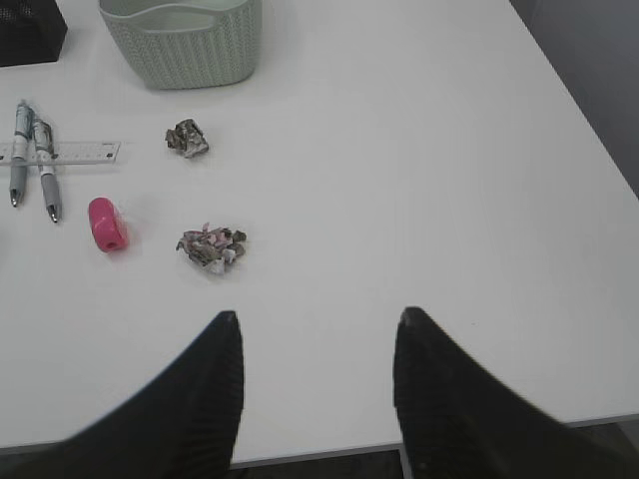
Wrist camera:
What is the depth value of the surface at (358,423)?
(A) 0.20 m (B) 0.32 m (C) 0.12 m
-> B
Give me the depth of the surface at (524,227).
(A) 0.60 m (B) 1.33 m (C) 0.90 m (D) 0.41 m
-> D
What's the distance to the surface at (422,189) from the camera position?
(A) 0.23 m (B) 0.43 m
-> B
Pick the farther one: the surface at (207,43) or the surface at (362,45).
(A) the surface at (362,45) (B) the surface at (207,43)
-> A
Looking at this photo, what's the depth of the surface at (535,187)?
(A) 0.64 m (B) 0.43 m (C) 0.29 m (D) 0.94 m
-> B
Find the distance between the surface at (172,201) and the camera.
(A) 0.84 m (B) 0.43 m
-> B
